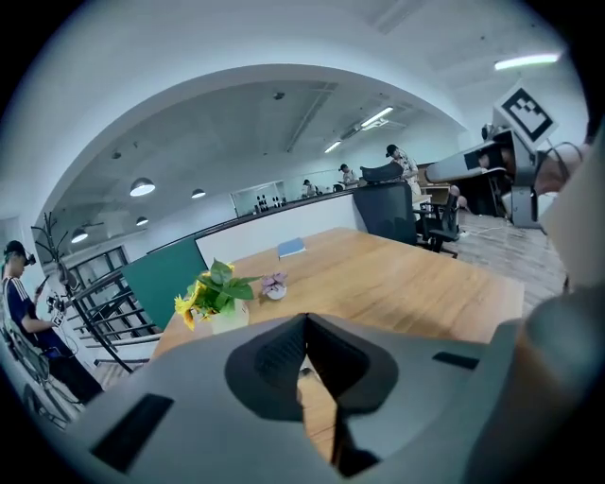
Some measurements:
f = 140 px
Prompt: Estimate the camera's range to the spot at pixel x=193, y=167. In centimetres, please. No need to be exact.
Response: 384 centimetres

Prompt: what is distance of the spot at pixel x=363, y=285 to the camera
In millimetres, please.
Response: 386 millimetres

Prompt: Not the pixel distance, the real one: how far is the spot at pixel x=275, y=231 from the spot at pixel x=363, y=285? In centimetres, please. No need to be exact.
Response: 64 centimetres

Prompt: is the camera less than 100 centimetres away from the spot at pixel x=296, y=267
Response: yes

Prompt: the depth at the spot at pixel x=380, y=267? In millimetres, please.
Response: 436 millimetres

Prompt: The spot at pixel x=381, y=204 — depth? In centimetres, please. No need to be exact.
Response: 99 centimetres

